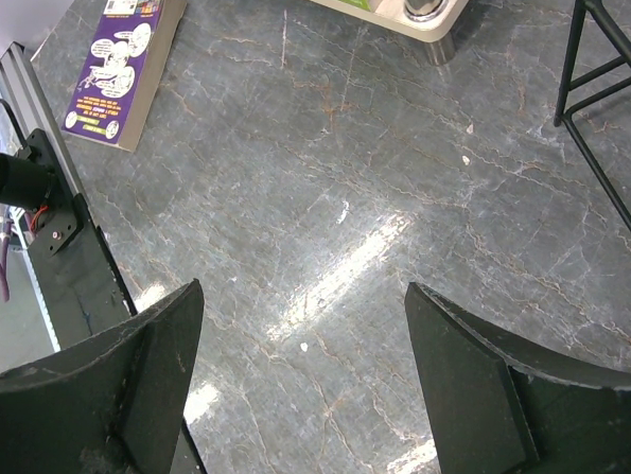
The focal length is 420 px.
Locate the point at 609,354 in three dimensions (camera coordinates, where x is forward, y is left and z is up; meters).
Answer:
(0.266, -0.188, -0.076)

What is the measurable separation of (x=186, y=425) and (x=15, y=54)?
0.665 m

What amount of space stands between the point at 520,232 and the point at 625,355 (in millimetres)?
99

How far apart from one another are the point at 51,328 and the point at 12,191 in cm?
17.6

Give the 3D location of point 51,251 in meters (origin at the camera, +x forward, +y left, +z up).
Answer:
(0.524, 0.339, -0.019)

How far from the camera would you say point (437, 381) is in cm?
11.5

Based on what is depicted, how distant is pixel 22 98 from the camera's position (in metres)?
0.635

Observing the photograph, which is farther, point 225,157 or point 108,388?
point 225,157

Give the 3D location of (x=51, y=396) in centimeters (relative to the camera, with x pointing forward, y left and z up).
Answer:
(6.1, 4.0, -2.4)

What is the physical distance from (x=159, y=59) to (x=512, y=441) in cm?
53.8

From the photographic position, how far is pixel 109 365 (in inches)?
3.18

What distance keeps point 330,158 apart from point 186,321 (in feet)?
0.900

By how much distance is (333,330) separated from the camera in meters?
0.349

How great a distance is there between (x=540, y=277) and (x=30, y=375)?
30.1cm

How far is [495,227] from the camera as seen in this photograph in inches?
12.14

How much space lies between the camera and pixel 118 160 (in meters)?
0.510

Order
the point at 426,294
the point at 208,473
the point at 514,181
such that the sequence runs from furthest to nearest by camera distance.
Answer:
the point at 208,473
the point at 514,181
the point at 426,294

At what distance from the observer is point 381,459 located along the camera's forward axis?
0.315 meters

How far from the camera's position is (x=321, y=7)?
41.3cm

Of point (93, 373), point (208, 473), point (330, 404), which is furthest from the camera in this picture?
point (208, 473)

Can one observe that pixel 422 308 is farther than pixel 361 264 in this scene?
No

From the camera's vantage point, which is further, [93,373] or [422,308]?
[422,308]

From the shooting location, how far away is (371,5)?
0.994ft
